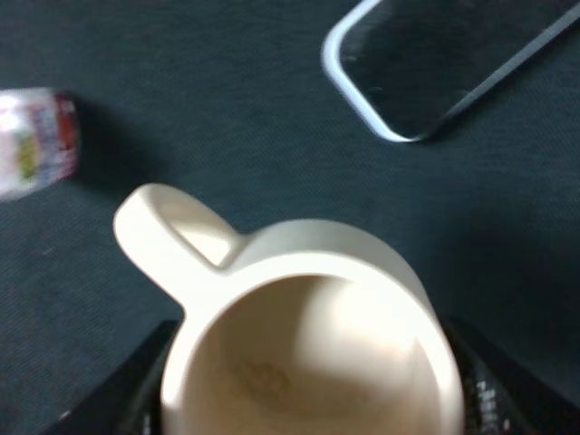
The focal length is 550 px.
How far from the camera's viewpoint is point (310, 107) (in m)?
0.25

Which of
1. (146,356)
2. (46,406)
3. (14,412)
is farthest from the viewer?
(14,412)

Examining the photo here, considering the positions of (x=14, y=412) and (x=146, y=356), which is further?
(x=14, y=412)

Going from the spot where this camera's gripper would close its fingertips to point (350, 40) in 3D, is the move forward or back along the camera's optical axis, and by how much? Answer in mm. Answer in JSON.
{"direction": "forward", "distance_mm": 105}

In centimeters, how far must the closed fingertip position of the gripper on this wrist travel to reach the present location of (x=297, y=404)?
2.3

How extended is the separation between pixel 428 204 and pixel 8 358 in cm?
22.7

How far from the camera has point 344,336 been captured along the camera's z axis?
13.4cm

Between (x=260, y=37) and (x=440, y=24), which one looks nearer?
(x=440, y=24)

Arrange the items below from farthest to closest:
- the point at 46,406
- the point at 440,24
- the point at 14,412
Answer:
the point at 14,412 → the point at 440,24 → the point at 46,406

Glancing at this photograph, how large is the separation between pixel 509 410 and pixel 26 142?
198 mm

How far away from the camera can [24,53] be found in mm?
249

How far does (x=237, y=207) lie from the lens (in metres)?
0.26

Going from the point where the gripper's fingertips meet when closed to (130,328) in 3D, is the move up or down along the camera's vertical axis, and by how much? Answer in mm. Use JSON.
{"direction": "down", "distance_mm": 26}

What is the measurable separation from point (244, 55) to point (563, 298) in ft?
0.63

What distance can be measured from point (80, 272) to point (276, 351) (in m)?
0.17

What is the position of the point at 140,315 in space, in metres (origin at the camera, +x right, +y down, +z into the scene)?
(-0.077, 0.049, 0.280)

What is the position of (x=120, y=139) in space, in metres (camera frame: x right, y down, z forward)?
(-0.079, -0.037, 0.257)

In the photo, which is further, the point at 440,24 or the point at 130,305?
the point at 130,305

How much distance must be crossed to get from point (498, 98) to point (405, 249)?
8.1cm

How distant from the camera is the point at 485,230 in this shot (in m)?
0.27

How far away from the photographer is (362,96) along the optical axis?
0.776 ft

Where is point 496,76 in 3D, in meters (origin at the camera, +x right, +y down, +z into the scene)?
(0.084, -0.058, 0.229)

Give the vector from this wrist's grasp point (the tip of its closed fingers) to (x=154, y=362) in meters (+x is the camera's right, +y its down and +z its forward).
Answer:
(-0.030, -0.001, -0.010)

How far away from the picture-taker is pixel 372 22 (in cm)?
22.5

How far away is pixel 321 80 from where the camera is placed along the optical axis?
0.814 feet

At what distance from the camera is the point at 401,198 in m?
0.26

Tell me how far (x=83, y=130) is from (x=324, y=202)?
117mm
